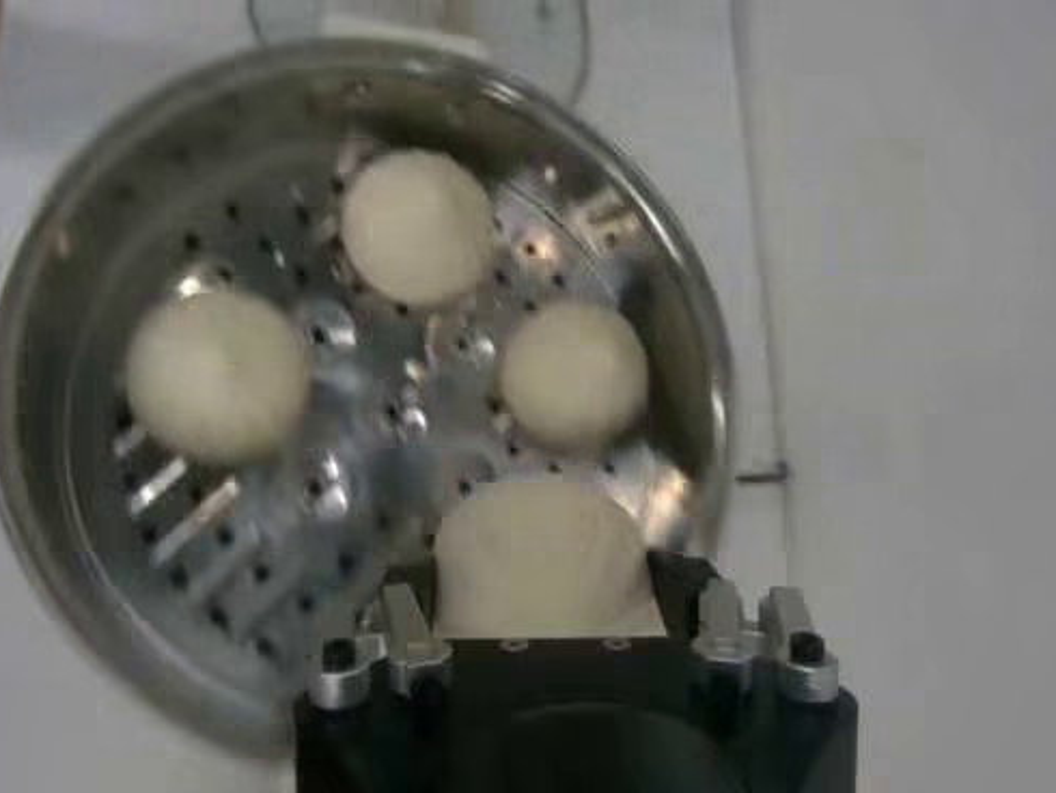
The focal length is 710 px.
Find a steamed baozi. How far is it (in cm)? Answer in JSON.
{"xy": [421, 225], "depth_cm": 33.6}
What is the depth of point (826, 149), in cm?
56.8
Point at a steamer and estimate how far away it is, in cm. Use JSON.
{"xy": [80, 259], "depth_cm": 29.0}
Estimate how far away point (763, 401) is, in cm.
59.0
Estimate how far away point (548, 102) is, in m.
0.334
